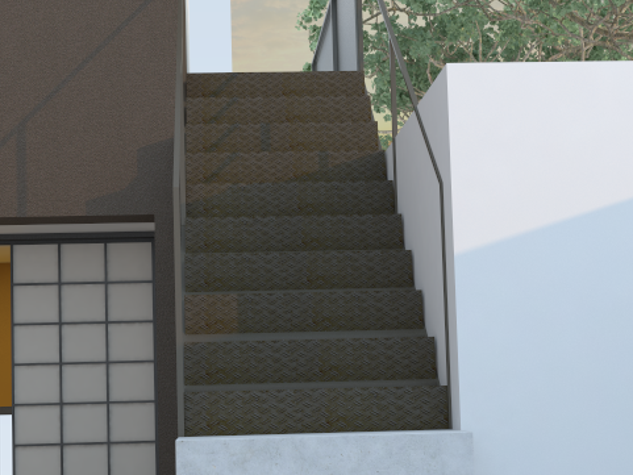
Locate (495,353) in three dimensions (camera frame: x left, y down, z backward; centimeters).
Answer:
(-73, 47, -473)

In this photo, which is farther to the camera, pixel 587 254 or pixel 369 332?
pixel 369 332

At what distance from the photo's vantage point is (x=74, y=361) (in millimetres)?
7442

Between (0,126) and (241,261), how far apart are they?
2.06 metres

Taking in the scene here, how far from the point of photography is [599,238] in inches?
191

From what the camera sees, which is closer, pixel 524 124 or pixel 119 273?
pixel 524 124

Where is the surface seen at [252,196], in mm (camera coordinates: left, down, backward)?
(343, -214, -6175)

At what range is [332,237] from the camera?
594 cm

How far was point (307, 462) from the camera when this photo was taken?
445 centimetres

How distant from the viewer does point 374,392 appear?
485cm

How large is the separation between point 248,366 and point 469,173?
126 centimetres

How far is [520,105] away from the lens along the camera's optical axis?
16.0 ft

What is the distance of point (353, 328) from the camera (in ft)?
17.7

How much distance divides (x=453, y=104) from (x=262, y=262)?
51.7 inches

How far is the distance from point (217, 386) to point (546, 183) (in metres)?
1.64

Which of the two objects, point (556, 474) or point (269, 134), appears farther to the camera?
point (269, 134)

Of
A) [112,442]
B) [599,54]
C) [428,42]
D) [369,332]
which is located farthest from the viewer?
[599,54]

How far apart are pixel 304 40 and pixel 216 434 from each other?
15484mm

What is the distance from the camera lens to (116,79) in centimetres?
693

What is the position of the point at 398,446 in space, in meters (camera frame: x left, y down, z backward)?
(-0.32, 0.81, -4.49)

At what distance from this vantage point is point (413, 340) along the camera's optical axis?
5138 millimetres

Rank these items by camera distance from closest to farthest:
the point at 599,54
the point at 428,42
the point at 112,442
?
the point at 112,442, the point at 428,42, the point at 599,54

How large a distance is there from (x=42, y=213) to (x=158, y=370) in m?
1.14
